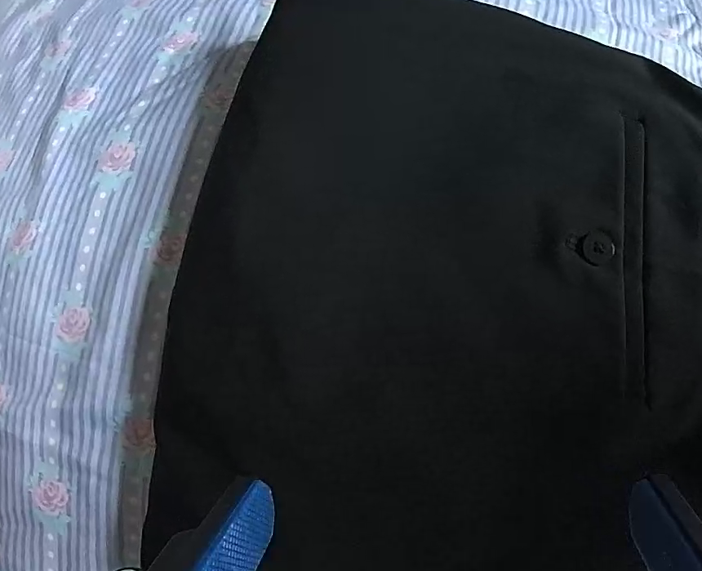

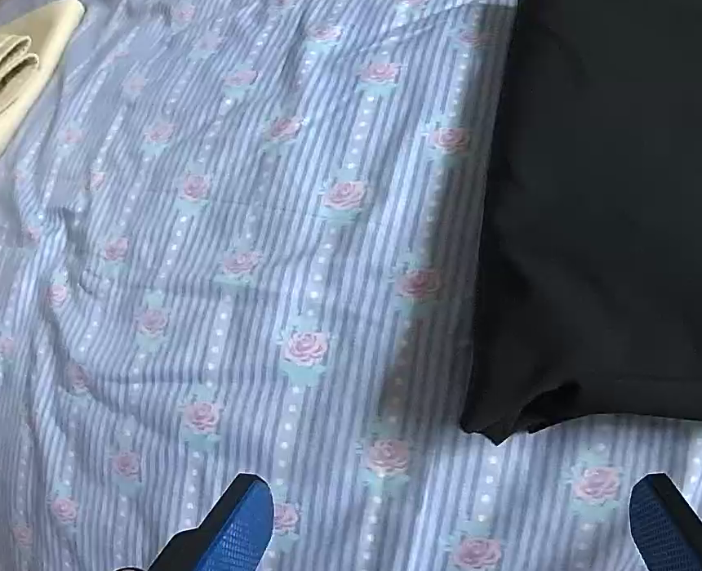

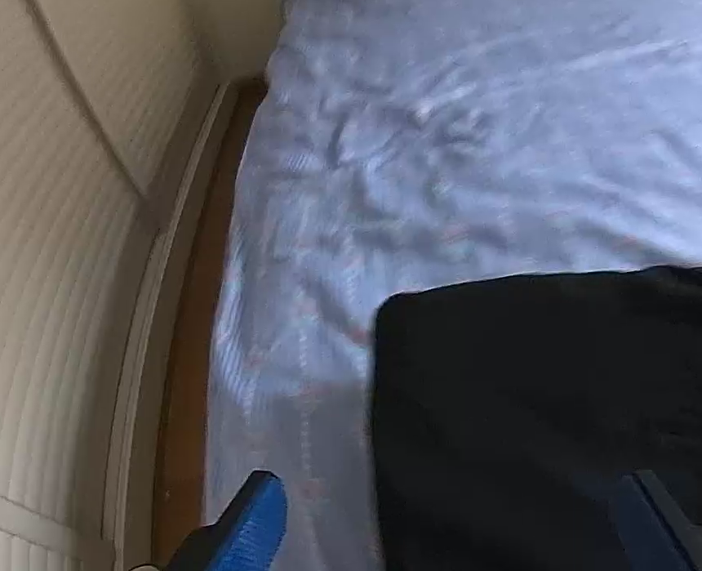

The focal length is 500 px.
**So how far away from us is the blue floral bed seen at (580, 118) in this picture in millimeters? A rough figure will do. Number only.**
533

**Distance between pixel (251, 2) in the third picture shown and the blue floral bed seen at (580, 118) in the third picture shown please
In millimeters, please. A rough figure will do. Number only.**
1525

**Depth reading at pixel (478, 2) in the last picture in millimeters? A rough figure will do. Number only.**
824

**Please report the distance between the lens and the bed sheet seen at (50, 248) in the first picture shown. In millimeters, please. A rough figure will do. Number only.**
235

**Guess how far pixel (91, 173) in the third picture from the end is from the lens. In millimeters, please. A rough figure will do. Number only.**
246

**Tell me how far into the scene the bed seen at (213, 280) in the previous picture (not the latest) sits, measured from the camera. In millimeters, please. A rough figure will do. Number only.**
279

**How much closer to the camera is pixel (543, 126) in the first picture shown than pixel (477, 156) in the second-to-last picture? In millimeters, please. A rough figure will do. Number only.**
52

